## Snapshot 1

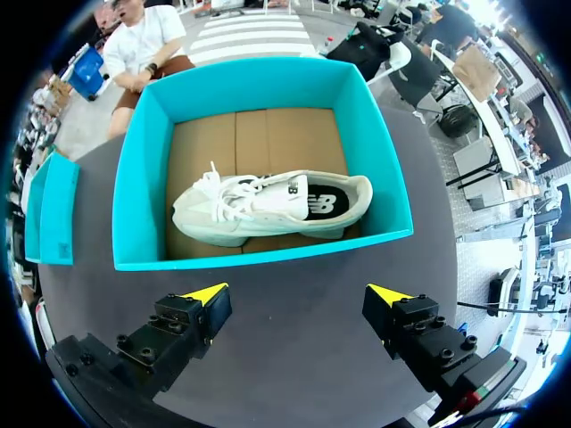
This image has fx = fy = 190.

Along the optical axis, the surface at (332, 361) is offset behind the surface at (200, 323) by 0.22 m.
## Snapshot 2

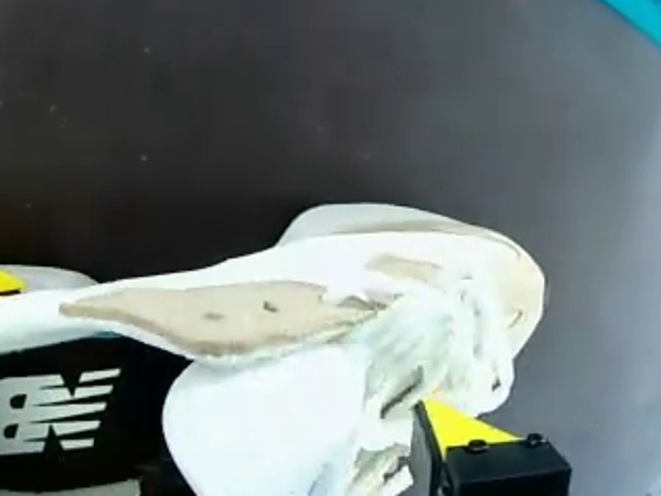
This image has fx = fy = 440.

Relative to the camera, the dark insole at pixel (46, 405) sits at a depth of 0.12 m.
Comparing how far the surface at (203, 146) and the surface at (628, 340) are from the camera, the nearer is the surface at (203, 146).
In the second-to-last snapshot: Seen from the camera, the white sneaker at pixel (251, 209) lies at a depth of 0.22 m.
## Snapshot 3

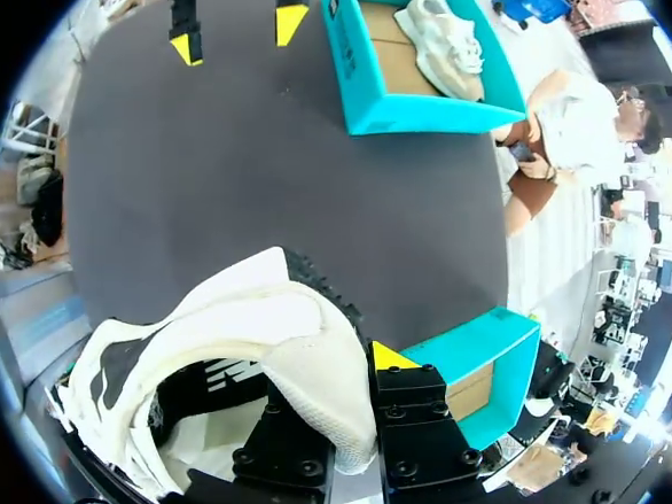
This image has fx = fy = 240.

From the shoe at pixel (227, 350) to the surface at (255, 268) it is 0.05 m.
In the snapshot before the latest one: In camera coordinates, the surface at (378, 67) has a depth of 0.21 m.
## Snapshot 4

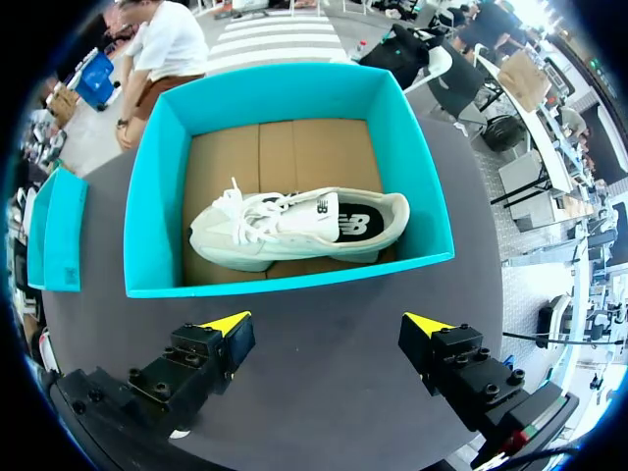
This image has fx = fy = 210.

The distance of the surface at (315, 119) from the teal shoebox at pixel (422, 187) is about 0.25 m.
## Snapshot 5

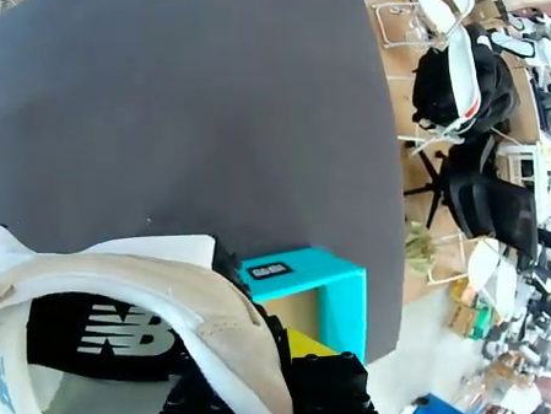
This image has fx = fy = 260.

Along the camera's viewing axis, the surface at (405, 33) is 1.52 m out.
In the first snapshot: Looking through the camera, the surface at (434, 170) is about 0.40 m away.
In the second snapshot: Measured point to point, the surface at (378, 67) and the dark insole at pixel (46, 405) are 0.21 m apart.
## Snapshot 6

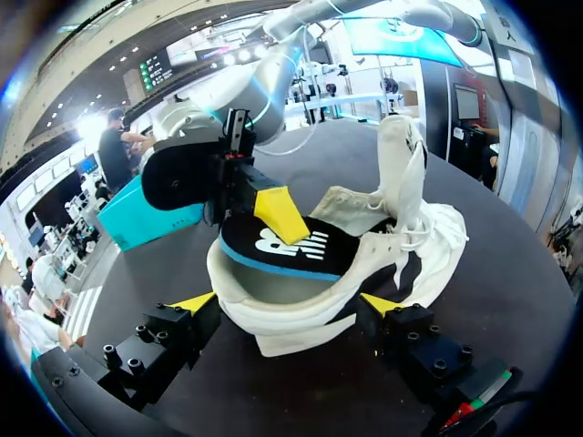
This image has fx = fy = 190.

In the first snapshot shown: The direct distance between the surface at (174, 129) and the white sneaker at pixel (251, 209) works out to 0.29 m.
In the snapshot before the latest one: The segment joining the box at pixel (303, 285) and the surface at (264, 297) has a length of 0.05 m.
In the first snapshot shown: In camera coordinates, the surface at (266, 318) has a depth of 0.29 m.
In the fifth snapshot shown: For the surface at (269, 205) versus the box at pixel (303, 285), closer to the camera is the box at pixel (303, 285).
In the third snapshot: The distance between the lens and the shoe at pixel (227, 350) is 0.08 m.
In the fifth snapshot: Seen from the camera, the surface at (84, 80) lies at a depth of 0.30 m.
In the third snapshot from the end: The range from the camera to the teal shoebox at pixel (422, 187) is 0.24 m.
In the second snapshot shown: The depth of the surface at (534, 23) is 0.27 m.
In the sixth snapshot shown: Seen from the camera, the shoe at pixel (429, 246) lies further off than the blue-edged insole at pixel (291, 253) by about 0.03 m.
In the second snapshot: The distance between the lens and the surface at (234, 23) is 0.18 m.
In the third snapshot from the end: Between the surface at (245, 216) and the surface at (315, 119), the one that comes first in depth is the surface at (245, 216).
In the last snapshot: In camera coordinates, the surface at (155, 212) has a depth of 0.37 m.
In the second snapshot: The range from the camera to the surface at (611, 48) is 0.32 m.
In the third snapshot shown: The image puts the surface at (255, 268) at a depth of 0.12 m.
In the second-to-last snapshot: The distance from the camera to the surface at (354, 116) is 0.47 m.
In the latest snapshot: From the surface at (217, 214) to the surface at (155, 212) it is 0.29 m.
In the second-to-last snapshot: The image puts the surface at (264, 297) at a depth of 0.27 m.
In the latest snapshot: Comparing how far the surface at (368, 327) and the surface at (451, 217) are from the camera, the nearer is the surface at (368, 327).
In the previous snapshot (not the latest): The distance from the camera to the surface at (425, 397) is 1.94 m.
